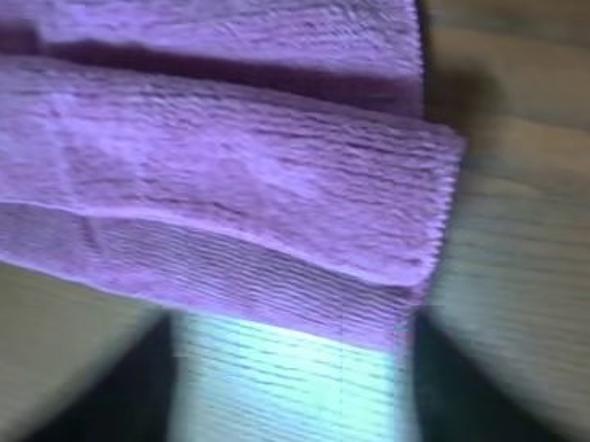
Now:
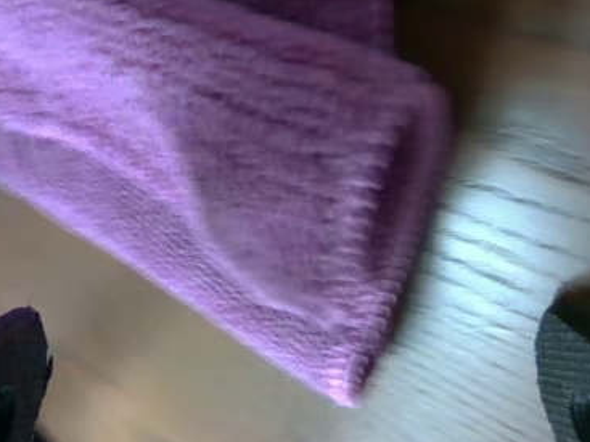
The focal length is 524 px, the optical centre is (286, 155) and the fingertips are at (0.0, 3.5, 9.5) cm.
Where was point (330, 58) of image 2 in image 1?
[421, 126]
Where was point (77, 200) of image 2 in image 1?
[153, 264]
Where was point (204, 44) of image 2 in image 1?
[348, 123]
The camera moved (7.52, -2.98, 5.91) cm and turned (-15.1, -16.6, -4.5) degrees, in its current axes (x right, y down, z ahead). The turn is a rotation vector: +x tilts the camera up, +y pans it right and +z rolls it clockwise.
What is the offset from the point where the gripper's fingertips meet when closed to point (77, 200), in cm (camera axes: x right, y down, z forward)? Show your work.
In image 1: (153, 264)
Lens distortion: small
Without the rotation = (153, 264) rotated by (15.1, 16.6, 4.5) degrees = (307, 118)
Parallax in x = 307 - 77 = 230 px
Pixels from centre = 307 - 286 = 21 px
Depth = (focal length * move right - pixels from centre * move ahead) / parallax = (524 * 7.52 - 21 * 5.91) / 230 = (3940.48 - 124.11) / 230 = 3816.37 / 230 = 16.6 cm
Right of the camera = (x - centre x) * depth / focal length = (77 - 286) * 16.6 / 524 = -6.6 cm
Down from the camera = (y - centre y) * depth / focal length = (200 - 155) * 16.6 / 524 = 1.4 cm
Offset = (right, down, depth) - fingertips = (-6.6, 1.4, 16.6) - (0.0, 3.5, 9.5) = (-6.6, -2.1, 7.1) cm
Would the fingertips close on that exact spot? no
